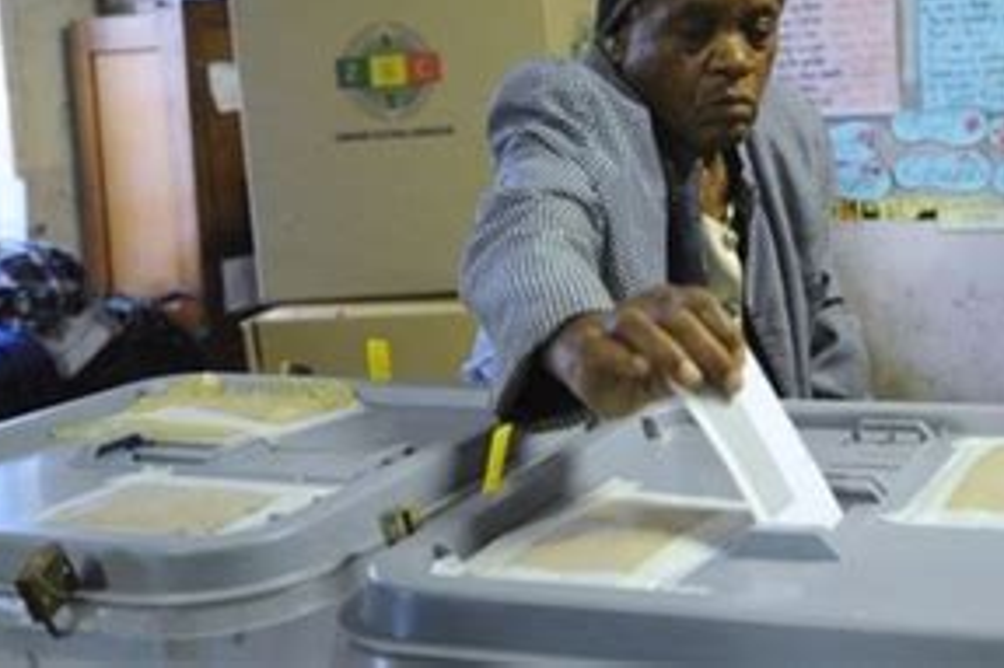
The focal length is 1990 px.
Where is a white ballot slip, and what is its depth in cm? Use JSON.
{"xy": [764, 452], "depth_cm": 144.8}
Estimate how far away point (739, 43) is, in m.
2.021
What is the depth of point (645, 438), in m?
1.668
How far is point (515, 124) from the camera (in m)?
1.962
